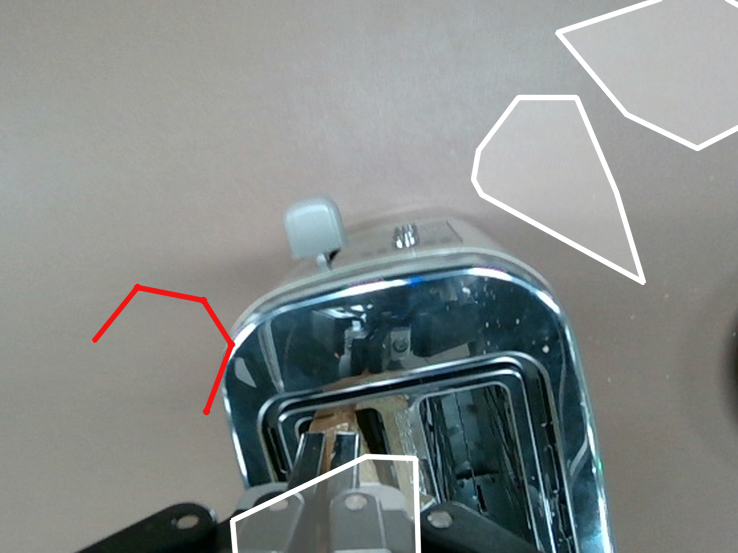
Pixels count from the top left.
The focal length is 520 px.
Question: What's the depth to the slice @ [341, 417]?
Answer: Its depth is about 0.208 m.

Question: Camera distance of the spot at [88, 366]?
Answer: About 0.417 m from the camera.

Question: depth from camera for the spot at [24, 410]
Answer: I'd say 0.429 m.

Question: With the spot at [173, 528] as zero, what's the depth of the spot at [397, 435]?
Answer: The spot at [397, 435] is 0.106 m farther back.

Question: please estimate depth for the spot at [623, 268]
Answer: About 0.375 m.

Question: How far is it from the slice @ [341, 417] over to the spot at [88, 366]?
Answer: They're about 0.304 m apart.

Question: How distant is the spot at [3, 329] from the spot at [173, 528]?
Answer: About 0.404 m.

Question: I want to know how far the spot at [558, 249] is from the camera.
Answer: Close to 0.376 m.

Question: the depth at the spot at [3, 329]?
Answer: 0.415 m.

